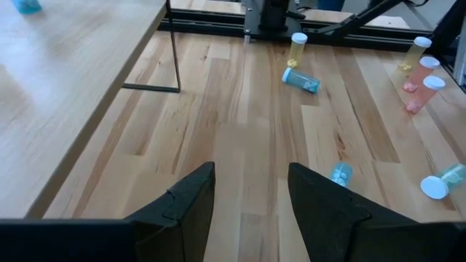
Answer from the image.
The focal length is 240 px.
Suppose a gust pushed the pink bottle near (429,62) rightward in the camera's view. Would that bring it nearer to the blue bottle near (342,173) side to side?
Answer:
no
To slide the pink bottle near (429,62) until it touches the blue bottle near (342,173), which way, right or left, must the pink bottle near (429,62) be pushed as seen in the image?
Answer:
left
